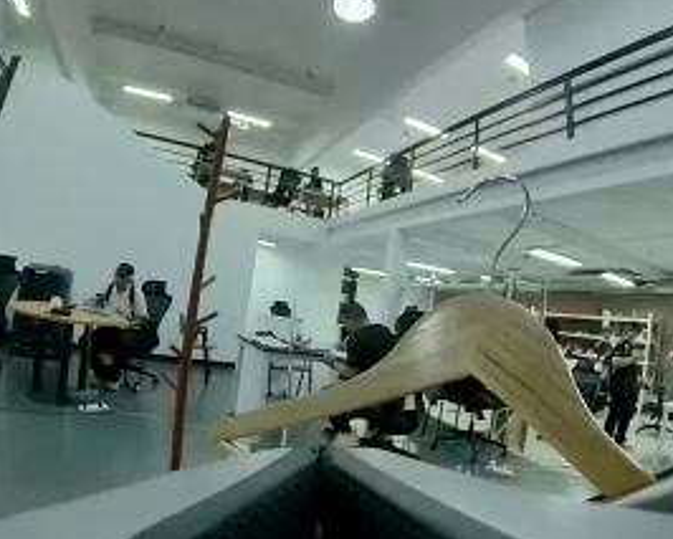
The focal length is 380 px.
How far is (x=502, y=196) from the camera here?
4.148 metres

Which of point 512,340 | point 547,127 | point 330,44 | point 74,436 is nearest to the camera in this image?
point 512,340

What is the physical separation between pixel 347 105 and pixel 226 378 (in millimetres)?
6858

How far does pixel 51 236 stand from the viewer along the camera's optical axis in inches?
173.52

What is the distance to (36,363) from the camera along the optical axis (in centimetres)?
294.4

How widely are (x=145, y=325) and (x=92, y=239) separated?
179.0 centimetres

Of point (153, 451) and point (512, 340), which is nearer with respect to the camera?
point (512, 340)

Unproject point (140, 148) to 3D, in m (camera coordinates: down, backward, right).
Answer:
(-1.809, -5.130, -2.894)

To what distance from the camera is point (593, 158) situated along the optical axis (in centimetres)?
316.4

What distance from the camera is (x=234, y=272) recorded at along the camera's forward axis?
5.935 metres

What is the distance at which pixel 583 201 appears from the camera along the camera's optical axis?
3617 millimetres

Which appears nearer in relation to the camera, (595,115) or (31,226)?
(595,115)

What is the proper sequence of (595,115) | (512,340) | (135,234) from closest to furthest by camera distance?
(512,340), (595,115), (135,234)

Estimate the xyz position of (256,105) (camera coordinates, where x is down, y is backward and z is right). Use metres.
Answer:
(-4.251, -9.271, -2.027)

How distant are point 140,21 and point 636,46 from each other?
8234 millimetres

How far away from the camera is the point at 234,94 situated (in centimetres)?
894.4

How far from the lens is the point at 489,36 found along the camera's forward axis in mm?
5226

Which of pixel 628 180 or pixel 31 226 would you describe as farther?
pixel 31 226

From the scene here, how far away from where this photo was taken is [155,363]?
195.01 inches

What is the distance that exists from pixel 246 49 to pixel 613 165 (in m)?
7.094

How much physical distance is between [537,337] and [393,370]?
0.255 feet

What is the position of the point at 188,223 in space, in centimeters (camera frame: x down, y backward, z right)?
(-68.8, -549.5, -222.4)

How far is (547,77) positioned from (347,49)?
13.708ft
